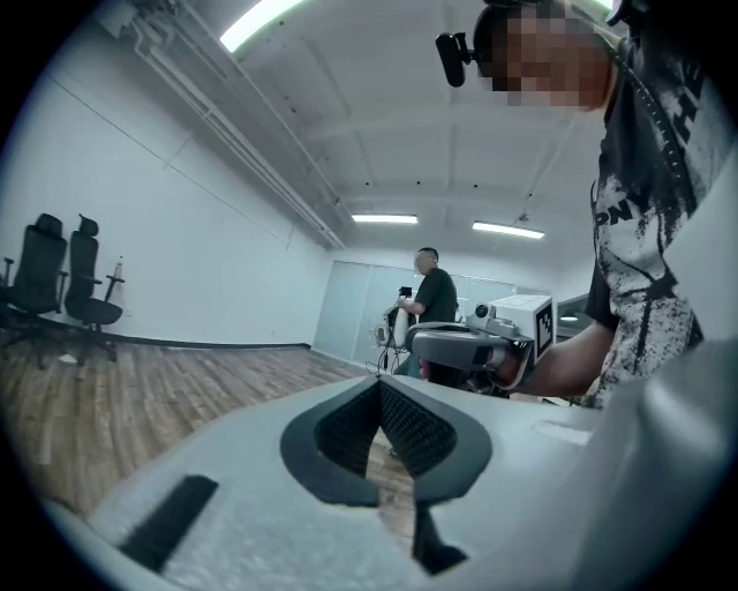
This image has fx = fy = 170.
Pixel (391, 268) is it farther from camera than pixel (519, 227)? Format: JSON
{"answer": true}
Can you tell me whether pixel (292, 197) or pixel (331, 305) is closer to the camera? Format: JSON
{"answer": "pixel (292, 197)"}
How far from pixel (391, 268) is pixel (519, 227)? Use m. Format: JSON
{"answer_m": 2.64}
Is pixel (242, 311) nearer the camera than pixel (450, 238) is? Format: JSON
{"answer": true}
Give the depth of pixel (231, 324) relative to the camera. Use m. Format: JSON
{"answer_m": 2.37}
